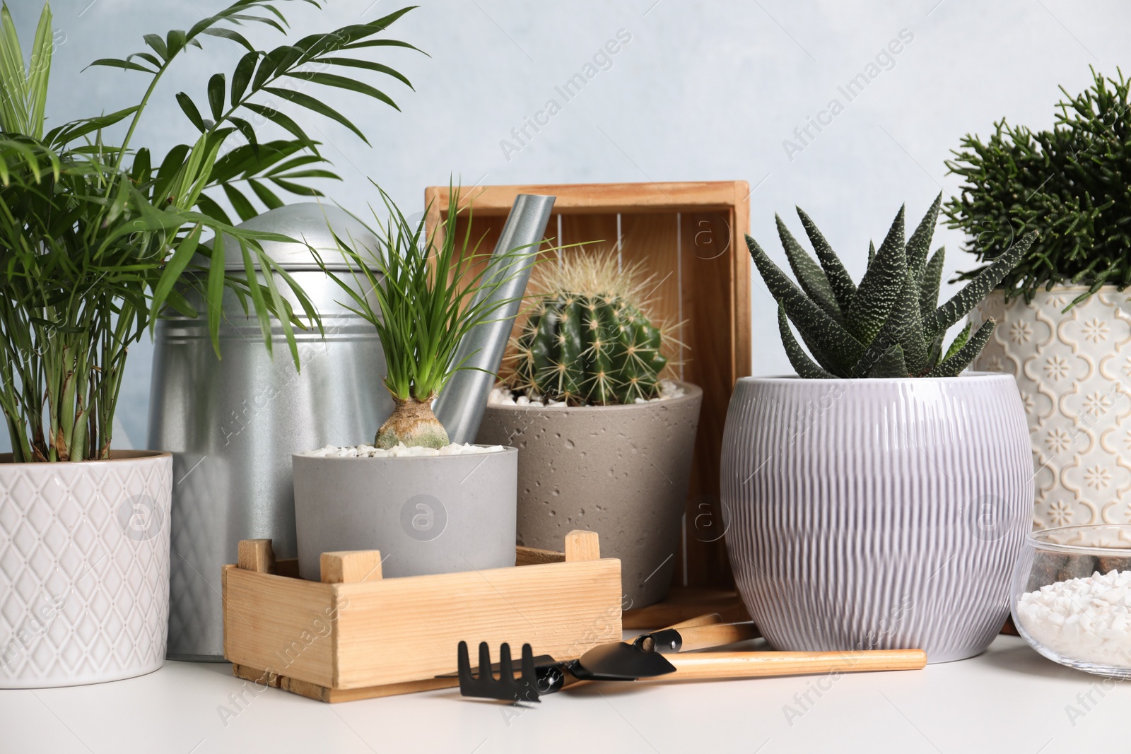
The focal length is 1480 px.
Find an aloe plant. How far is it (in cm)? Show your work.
Pixel: (878, 304)
Endpoints: (774, 297), (993, 320)
Apparent span = √((993 − 774)² + (320 − 297)²) = 220 px
Actual span ≈ 9.9 cm
Distance = focal length × actual span ÷ apparent span = 1480 × 9.9 ÷ 220 = 66.6 cm
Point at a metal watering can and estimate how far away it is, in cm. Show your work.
Pixel: (288, 405)
Endpoints: (170, 656), (519, 194)
Apparent span = √((519 − 170)² + (656 − 194)²) = 579 px
Actual span ≈ 26.8 cm
Distance = focal length × actual span ÷ apparent span = 1480 × 26.8 ÷ 579 = 68.5 cm
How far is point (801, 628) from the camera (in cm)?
66.4
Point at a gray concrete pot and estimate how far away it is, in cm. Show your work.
Pixel: (408, 511)
Endpoints: (295, 509), (512, 511)
Apparent span = √((512 − 295)² + (511 − 509)²) = 217 px
Actual span ≈ 9.2 cm
Distance = focal length × actual span ÷ apparent span = 1480 × 9.2 ÷ 217 = 62.7 cm
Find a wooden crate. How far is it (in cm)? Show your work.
Pixel: (682, 293)
Endpoints: (611, 184), (729, 584)
Apparent span = √((729 − 611)² + (584 − 184)²) = 417 px
Actual span ≈ 23.7 cm
Distance = focal length × actual span ÷ apparent span = 1480 × 23.7 ÷ 417 = 84.1 cm
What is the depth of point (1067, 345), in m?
0.69
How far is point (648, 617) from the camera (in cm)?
75.7
